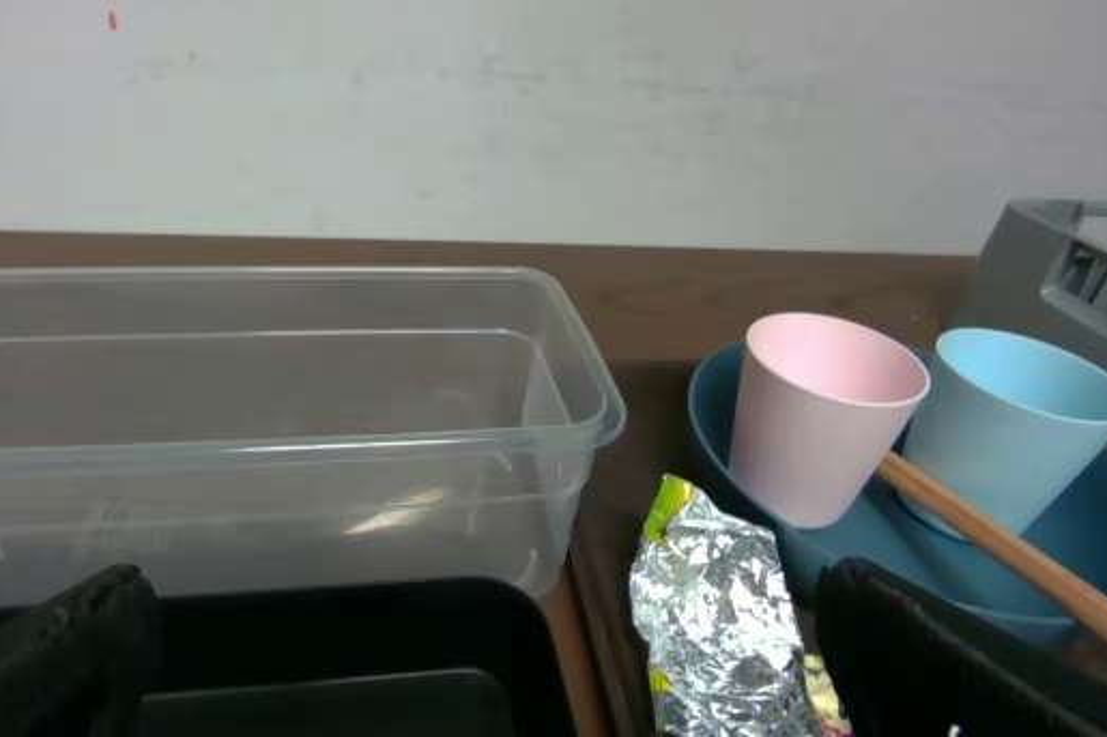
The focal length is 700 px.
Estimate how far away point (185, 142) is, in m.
0.551
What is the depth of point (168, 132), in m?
0.546
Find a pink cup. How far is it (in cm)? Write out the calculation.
Location: (804, 443)
Edges: (744, 367), (880, 457)
Size in the image = sqrt((880 - 744)**2 + (457 - 367)**2) = 163 px
True size ~ 6.6 cm
Distance = focal length * true size / size in the image = 700 * 6.6 / 163 = 28.3 cm
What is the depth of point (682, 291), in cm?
56.2
